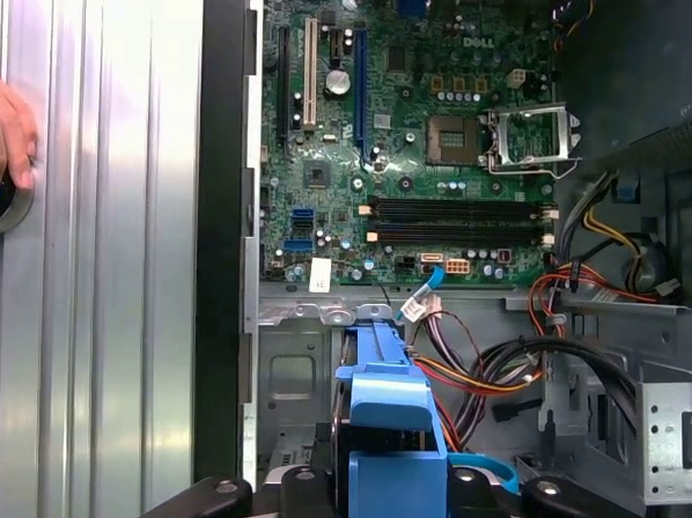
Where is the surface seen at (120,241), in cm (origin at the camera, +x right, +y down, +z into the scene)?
(-18.4, -1.5, 37.2)

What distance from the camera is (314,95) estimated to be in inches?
14.35

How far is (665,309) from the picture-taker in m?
0.250

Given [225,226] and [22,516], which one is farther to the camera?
[22,516]

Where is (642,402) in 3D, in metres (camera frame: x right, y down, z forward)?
(0.149, 0.073, 0.226)

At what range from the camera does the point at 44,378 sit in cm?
36.3

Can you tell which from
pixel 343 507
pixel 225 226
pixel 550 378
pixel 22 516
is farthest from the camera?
pixel 22 516

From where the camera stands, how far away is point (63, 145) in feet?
1.227

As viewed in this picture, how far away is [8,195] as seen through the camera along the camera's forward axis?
1.150 feet

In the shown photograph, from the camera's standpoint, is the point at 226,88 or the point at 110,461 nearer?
the point at 226,88

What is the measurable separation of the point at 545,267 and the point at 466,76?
0.172 m

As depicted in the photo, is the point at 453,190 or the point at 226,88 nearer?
the point at 226,88

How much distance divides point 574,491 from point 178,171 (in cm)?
35.7

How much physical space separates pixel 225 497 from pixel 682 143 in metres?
0.343

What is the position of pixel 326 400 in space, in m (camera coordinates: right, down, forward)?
(-0.016, 0.117, 0.375)

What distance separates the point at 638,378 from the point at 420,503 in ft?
0.776

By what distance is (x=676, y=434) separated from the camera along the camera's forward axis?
0.226m

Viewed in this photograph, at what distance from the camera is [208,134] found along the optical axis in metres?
0.209

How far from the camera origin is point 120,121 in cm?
37.7

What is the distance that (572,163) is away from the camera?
0.360 metres

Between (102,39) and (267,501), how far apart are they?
407 millimetres

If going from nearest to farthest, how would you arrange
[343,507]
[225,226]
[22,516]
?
[343,507], [225,226], [22,516]

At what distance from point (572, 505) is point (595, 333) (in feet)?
0.845
